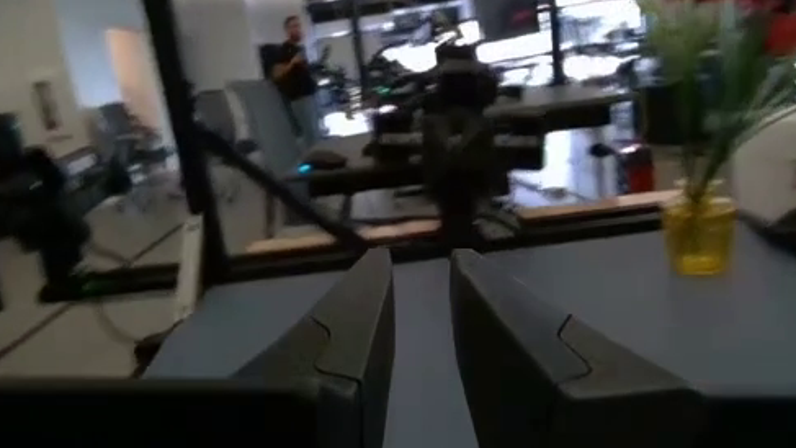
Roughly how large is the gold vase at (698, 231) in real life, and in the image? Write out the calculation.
Real size: about 8.4 cm
Endpoints: (698, 200), (698, 275)
Size in the image = 275 - 200 = 75 px
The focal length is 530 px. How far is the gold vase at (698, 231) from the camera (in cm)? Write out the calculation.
Depth = focal length * real size / size in the image = 530 * 8.4 / 75 = 59.4 cm
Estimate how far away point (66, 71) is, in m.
4.800
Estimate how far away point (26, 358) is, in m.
2.437
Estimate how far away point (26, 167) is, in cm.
72.1
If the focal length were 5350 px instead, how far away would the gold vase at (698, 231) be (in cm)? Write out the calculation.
Depth = focal length * real size / size in the image = 5350 * 8.4 / 75 = 599.2 cm
